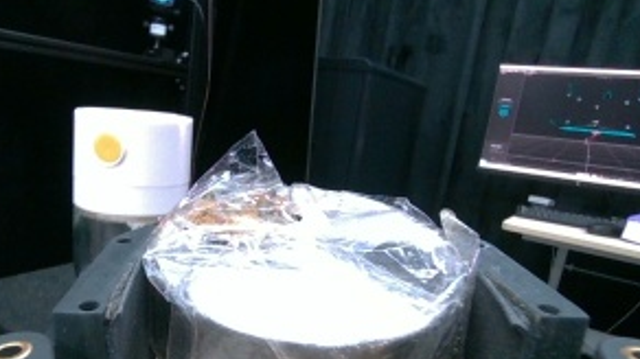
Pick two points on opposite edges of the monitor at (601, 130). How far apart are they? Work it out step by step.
Physical span: about 34.4 cm
Opposite edges: (595, 184), (608, 71)
Apparent span = sqrt((608 - 595)^2 + (184 - 71)^2) = 114 px
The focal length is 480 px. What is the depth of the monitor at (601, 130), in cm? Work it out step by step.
Distance from the camera = focal length * physical span / apparent span = 480 * 34.4 / 114 = 144.8 cm
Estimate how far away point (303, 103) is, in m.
1.379
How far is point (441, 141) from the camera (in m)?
1.982
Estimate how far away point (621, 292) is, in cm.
154.7
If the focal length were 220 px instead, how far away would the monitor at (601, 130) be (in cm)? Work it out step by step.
Distance from the camera = focal length * physical span / apparent span = 220 * 34.4 / 114 = 66.4 cm
